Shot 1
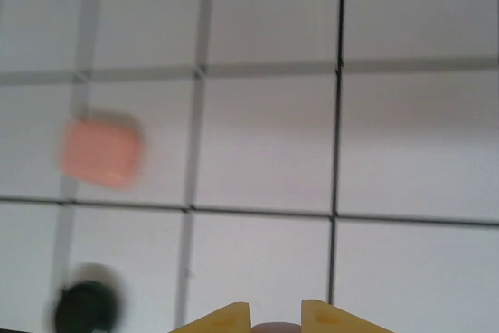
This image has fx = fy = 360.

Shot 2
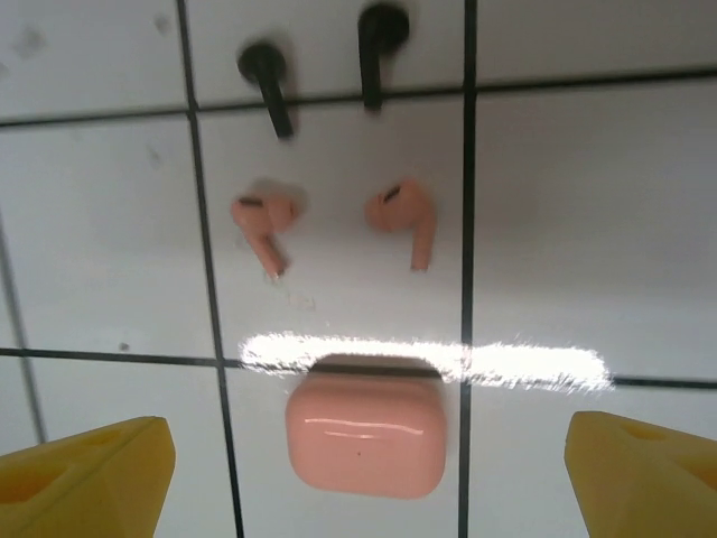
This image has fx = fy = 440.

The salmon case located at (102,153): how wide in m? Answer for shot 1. approx. 0.057 meters
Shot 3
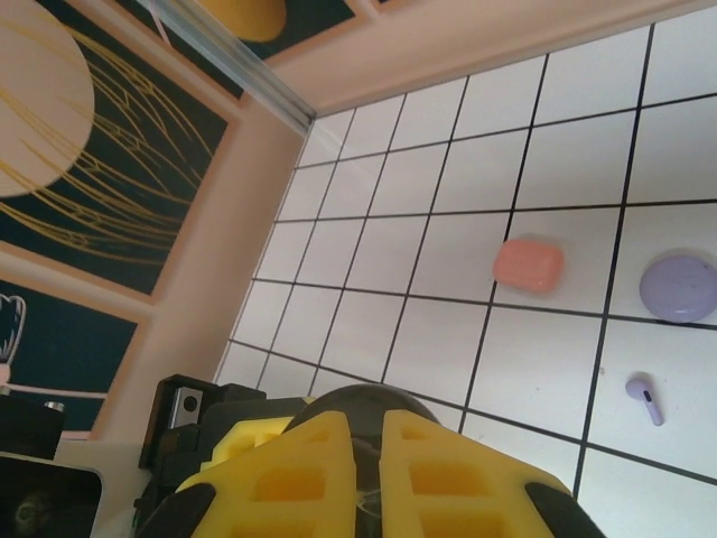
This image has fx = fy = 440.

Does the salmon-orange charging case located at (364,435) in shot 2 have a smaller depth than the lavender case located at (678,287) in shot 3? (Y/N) Y
